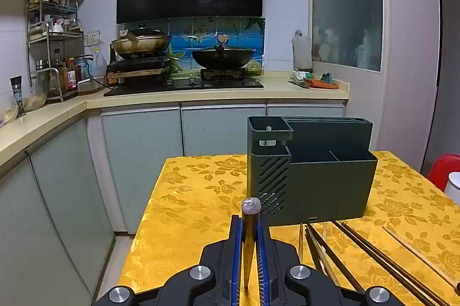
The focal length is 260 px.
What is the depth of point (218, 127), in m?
1.093
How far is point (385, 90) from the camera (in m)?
0.833
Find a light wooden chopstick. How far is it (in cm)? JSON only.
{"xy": [403, 242], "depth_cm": 35.2}
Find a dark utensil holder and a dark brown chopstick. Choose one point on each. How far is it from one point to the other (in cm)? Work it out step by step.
Dark utensil holder: at (311, 169), depth ≈ 37.1 cm
Dark brown chopstick: at (346, 229), depth ≈ 39.7 cm
Gap in the image plane ≈ 12.5 cm
Depth gap = 39.7 - 37.1 = 2.6 cm
Straight-line distance = sqrt(gap in the image plane^2 + depth gap^2) = sqrt(12.5^2 + 2.6^2) = 12.8 cm
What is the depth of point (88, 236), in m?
0.940
